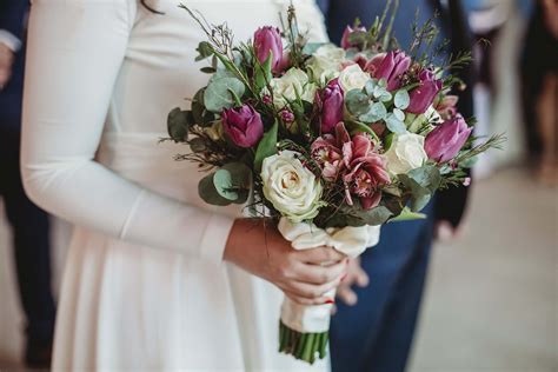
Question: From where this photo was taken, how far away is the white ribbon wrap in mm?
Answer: Approximately 1063 mm.

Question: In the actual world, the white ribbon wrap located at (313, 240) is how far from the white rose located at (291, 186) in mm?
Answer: Estimated: 112 mm.

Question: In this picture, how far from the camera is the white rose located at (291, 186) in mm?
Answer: About 970 mm.

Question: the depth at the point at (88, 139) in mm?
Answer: 1067 mm.

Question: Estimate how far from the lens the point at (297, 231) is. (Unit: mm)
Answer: Roughly 1050 mm from the viewpoint.

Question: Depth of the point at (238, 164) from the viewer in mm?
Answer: Looks like 1012 mm.

